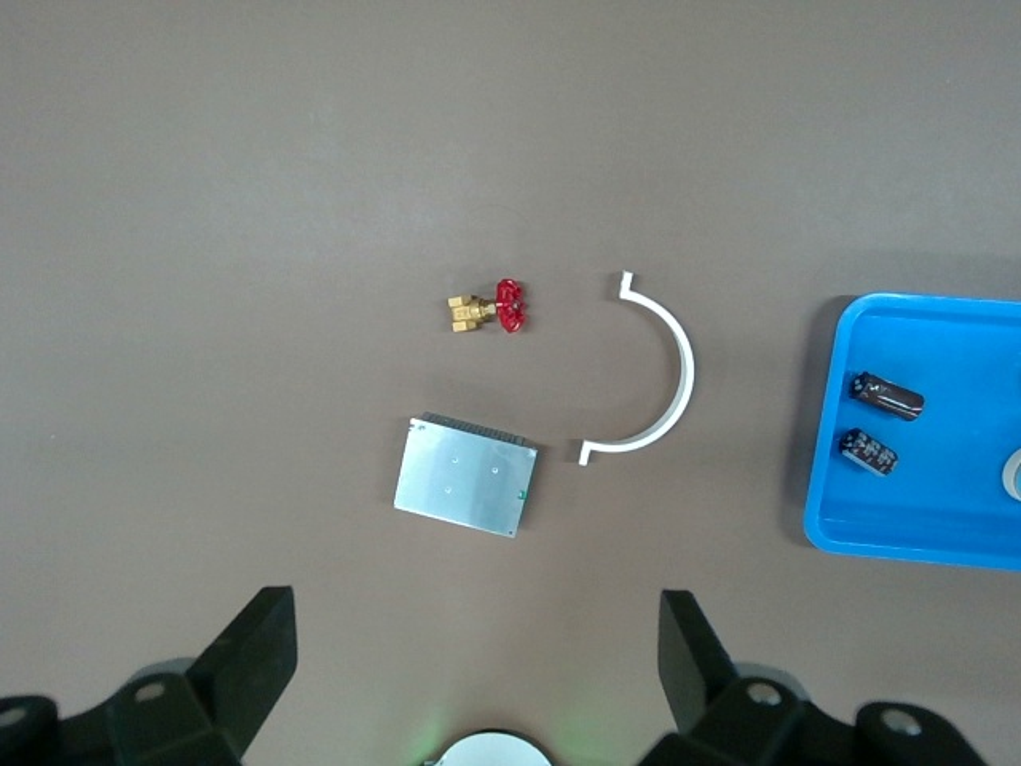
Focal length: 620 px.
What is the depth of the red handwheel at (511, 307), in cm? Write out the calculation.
True size ≈ 5.0 cm
Edges: (511, 280), (511, 332)
Size in pixels = 332 − 280 = 52 px
Distance from the camera = focal length × true size ÷ size in pixels = 620 × 5.0 ÷ 52 = 59.6 cm
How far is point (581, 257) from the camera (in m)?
0.614
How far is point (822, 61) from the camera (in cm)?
56.7
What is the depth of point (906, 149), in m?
0.576
